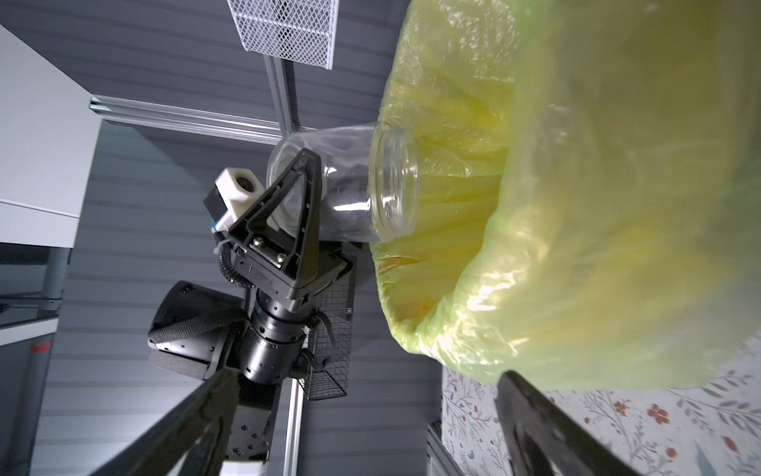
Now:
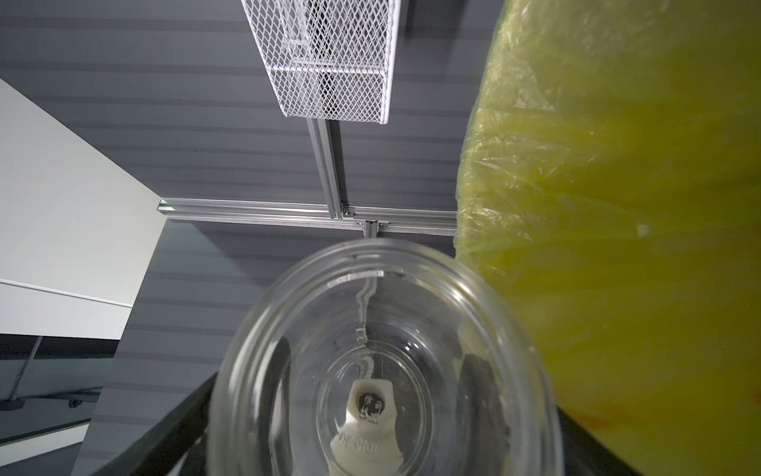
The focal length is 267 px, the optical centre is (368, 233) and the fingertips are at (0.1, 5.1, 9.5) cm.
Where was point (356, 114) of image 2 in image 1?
[306, 59]
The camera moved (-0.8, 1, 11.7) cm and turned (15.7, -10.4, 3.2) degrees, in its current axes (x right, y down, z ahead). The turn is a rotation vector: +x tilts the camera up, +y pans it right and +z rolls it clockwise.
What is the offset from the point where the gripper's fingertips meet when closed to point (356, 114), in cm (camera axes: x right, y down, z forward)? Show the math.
Same point in image 1: (306, 59)
Lens distortion: small, but non-square pixels can throw off triangulation
Estimated depth ~ 26.2 cm
Right of the camera ~ -1.2 cm
Down from the camera ~ -10.9 cm
Offset = (right, down, depth) - fingertips = (-1.2, -10.9, 26.2) - (0.1, 5.1, 9.5) = (-1.3, -16.0, 16.7) cm
Between the fingers? no
